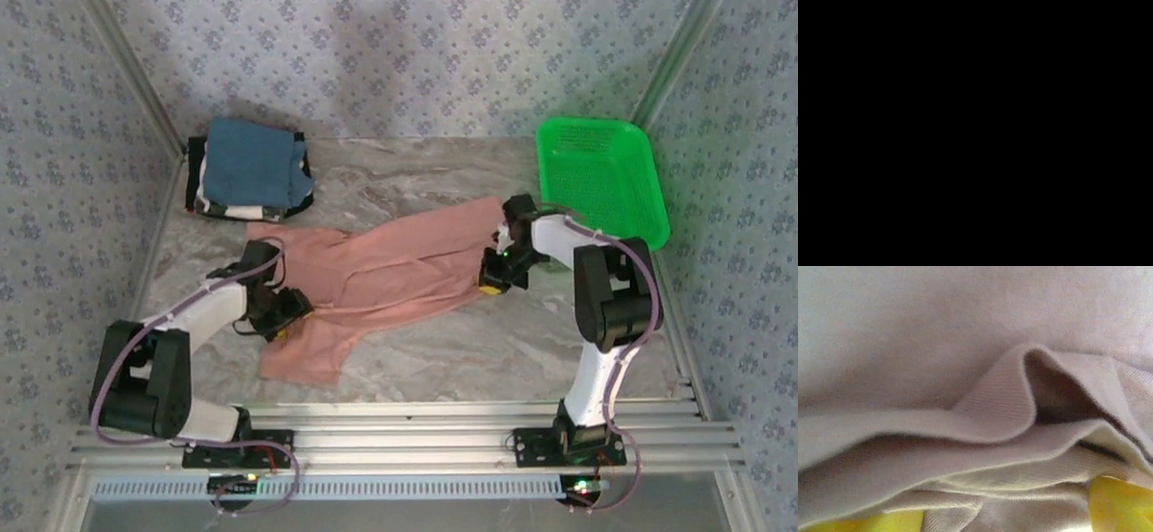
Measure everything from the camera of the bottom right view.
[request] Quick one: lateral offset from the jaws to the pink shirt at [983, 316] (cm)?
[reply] 0.6 centimetres to the left
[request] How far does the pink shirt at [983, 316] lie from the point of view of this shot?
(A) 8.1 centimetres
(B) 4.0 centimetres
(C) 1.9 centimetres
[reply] A
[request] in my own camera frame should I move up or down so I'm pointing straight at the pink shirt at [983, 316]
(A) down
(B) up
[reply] B
